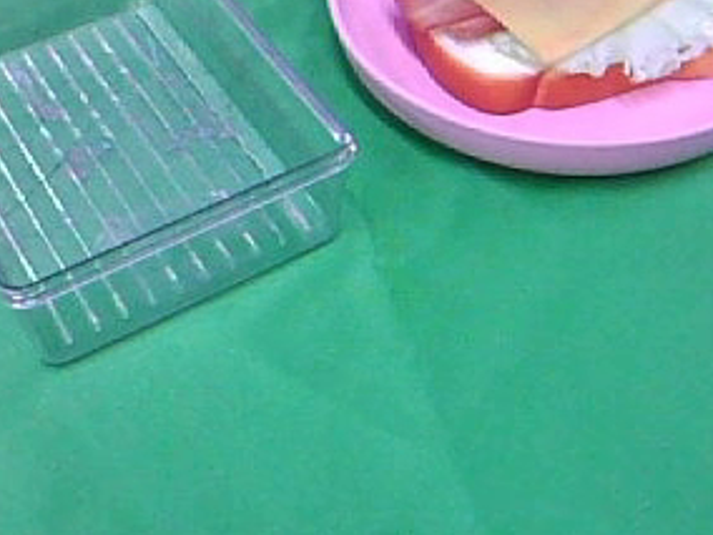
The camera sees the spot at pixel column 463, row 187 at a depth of 491 millimetres.
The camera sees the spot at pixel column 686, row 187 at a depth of 488 millimetres.
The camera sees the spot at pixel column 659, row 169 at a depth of 494 millimetres.
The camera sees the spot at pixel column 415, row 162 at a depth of 501 millimetres.
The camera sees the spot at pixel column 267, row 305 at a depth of 455 millimetres.
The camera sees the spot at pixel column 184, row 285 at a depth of 447 millimetres.
